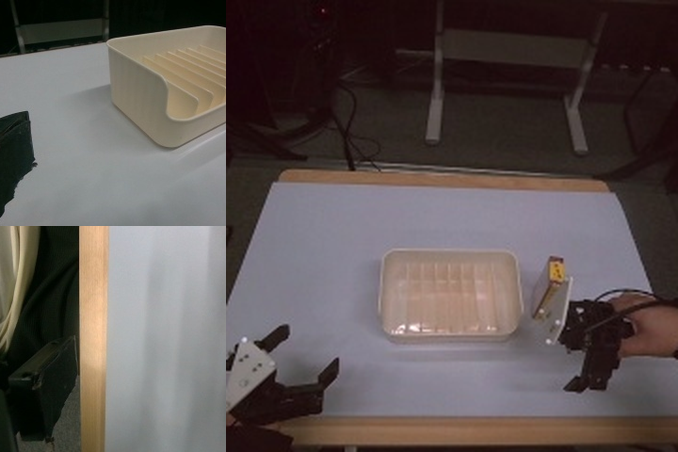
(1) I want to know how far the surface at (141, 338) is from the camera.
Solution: Approximately 19.5 cm
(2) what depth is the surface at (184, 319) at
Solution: Approximately 18.4 cm
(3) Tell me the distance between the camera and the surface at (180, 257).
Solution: Approximately 17.7 cm
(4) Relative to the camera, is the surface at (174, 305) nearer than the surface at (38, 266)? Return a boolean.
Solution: True
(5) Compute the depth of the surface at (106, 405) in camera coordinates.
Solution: Approximately 21.3 cm
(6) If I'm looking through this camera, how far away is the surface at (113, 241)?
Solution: Approximately 18.8 cm
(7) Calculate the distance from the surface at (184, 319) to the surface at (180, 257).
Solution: Approximately 5.6 cm
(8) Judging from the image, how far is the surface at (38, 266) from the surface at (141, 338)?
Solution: Approximately 16.1 cm
